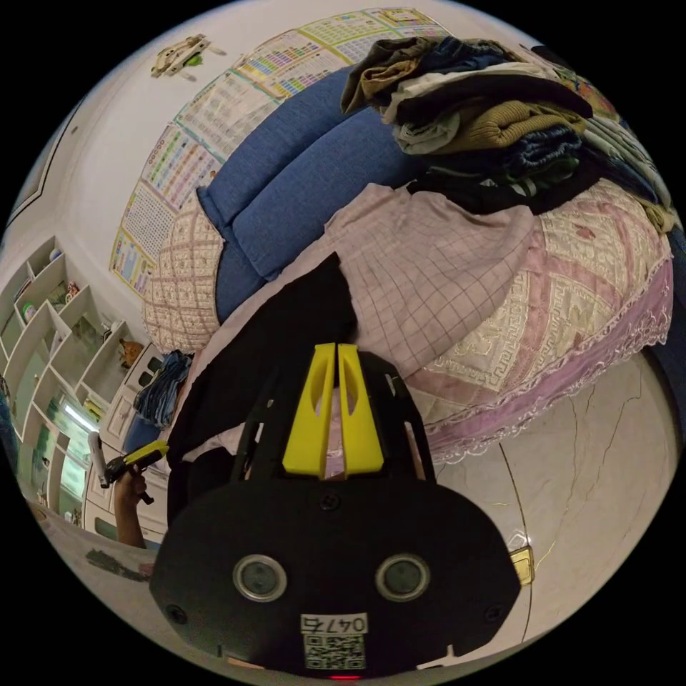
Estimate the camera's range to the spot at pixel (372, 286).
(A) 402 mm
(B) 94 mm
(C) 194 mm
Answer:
(A)
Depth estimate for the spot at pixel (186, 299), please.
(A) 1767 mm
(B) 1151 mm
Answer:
(B)
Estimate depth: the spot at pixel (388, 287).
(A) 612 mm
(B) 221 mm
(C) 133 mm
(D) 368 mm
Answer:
(D)
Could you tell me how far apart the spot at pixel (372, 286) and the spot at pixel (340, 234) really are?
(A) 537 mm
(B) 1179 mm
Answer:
(A)
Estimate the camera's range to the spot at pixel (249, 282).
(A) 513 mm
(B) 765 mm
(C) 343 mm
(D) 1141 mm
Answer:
(D)
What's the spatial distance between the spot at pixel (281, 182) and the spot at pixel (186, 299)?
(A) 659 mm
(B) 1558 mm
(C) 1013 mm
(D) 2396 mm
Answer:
(C)
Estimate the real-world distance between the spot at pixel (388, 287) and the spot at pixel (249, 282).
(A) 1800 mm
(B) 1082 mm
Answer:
(B)
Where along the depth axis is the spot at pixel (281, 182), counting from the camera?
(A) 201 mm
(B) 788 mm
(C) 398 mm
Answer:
(B)
